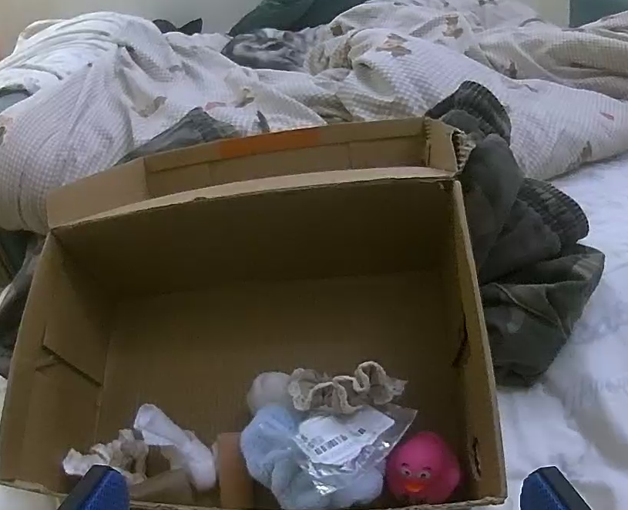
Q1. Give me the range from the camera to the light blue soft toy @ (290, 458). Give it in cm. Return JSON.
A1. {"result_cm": 24.1}

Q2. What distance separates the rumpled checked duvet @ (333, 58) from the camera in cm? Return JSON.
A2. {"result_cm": 75.8}

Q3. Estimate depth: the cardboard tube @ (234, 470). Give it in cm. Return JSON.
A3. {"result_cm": 27.1}

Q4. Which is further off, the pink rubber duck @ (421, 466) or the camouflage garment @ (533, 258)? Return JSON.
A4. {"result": "camouflage garment"}

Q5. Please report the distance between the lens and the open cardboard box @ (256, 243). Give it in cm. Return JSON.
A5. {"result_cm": 32.4}

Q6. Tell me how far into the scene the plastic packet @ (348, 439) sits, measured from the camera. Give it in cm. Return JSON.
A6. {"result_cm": 23.2}

